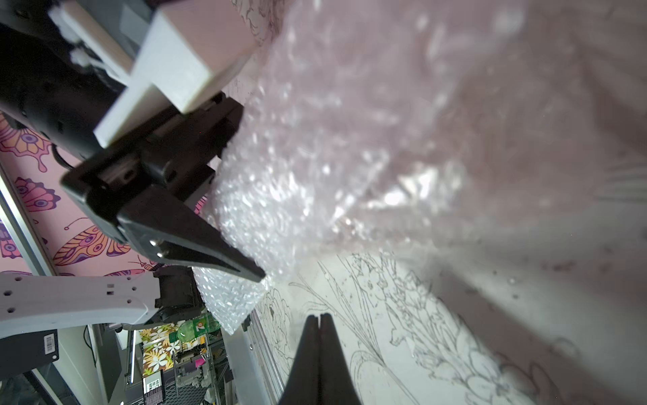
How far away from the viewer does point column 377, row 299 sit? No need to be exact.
12 centimetres
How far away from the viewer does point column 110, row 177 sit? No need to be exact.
11 centimetres
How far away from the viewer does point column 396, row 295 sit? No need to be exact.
11 centimetres
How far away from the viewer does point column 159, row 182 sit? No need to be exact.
13 centimetres
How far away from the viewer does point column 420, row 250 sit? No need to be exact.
10 centimetres
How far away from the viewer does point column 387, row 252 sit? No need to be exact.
11 centimetres
